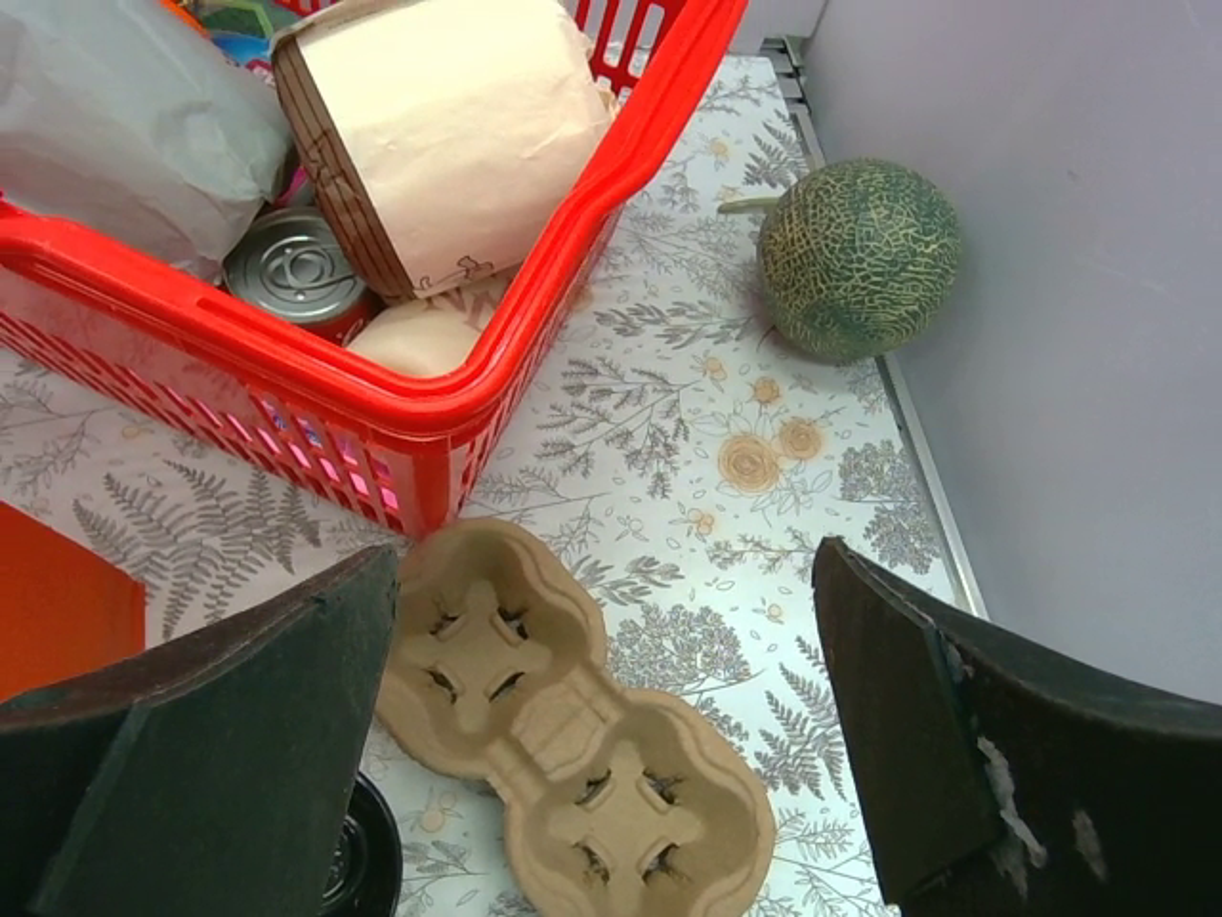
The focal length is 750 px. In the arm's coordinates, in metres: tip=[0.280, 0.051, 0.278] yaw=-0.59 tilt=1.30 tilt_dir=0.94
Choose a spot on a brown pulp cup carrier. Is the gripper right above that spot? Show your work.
Brown pulp cup carrier: at (638, 816)
Spot straight below the gripper: (536, 695)
Gap right in the picture ≈ 0.054 m
Gap up in the picture ≈ -0.050 m
Picture right, in the arm's axes = (cos(yaw), sin(yaw)) = (cos(-0.59), sin(-0.59)) = (0.831, -0.556)
Picture up, in the arm's axes = (-sin(yaw), cos(yaw)) = (0.556, 0.831)
Move = gap right × picture right + gap up × picture up = 0.054 × (0.831, -0.556) + (-0.050) × (0.556, 0.831) = (0.017, -0.072) m
New position = tip + move = (0.280, 0.051) + (0.017, -0.072) = (0.297, -0.021) m
Distance to move = √(0.017² + (-0.072)²) = 0.074 m
Lined up (within 0.02 m)? 0.074 ≥ 0.02, so no
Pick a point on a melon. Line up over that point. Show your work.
Melon: at (860, 247)
Spot straight below the gripper: (536, 695)
Gap right in the picture ≈ 0.164 m
Gap up in the picture ≈ 0.236 m
Picture right, in the arm's axes = (cos(yaw), sin(yaw)) = (cos(-0.59), sin(-0.59)) = (0.831, -0.556)
Picture up, in the arm's axes = (-sin(yaw), cos(yaw)) = (0.556, 0.831)
Move = gap right × picture right + gap up × picture up = 0.164 × (0.831, -0.556) + 0.236 × (0.556, 0.831) = (0.267, 0.105) m
New position = tip + move = (0.280, 0.051) + (0.267, 0.105) = (0.547, 0.156) m
Distance to move = √(0.267² + 0.105²) = 0.287 m
Lined up to begin with (within 0.02 m)? 0.287 ≥ 0.02, so no
